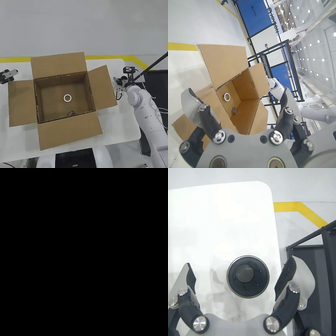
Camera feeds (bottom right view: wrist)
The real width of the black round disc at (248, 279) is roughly 1.9 inches.
